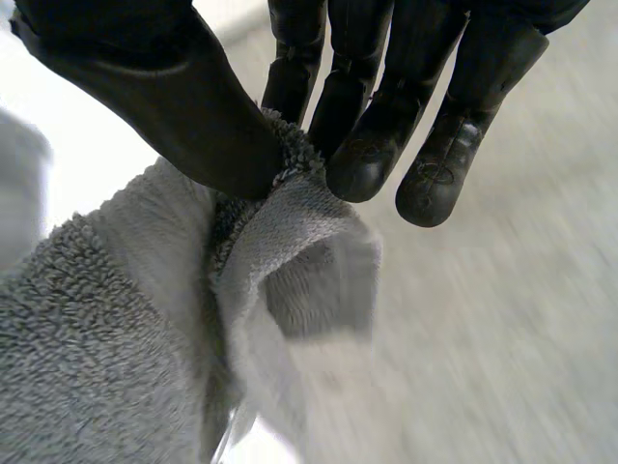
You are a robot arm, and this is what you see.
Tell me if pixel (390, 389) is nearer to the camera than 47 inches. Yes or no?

Yes

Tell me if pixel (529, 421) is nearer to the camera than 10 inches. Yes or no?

No

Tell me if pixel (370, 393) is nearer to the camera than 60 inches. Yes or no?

Yes

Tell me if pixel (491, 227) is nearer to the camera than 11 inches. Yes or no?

No

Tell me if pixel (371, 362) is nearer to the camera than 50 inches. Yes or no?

Yes

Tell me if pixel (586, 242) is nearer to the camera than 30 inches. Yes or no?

Yes

